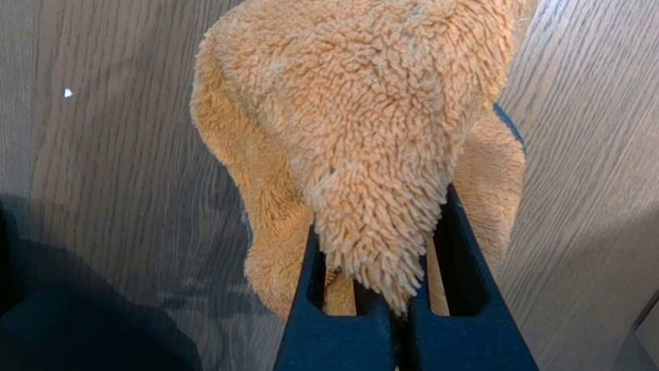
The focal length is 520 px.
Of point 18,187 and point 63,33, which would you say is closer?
point 63,33

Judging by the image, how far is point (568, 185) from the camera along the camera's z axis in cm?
45.9

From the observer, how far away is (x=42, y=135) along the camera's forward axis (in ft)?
1.50

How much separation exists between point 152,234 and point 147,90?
140 millimetres

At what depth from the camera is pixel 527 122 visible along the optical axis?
0.43 metres

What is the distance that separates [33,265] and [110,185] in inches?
5.10

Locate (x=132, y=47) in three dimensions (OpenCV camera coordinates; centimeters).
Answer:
(-16.0, -11.3, 41.9)

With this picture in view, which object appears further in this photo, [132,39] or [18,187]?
[18,187]

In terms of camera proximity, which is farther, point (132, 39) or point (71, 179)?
point (71, 179)

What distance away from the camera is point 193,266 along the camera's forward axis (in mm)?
506

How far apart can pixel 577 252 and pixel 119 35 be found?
1.485 ft

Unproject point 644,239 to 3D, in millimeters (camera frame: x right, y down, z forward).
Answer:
(298, 51, 482)

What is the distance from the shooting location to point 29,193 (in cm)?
48.1

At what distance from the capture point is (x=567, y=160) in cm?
44.9

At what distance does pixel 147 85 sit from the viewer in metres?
0.43

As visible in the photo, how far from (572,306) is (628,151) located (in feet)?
0.56

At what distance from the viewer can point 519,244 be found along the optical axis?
486 mm
